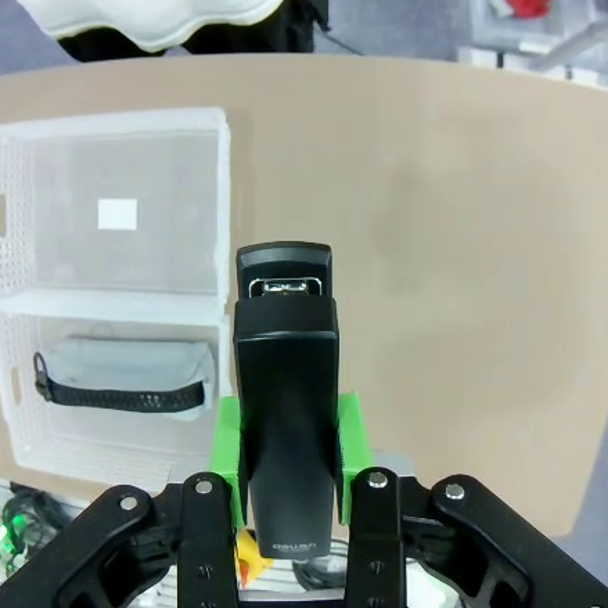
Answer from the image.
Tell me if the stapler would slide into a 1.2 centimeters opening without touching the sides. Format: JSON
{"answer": false}
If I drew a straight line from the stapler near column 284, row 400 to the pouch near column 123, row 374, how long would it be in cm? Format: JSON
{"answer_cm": 49.1}
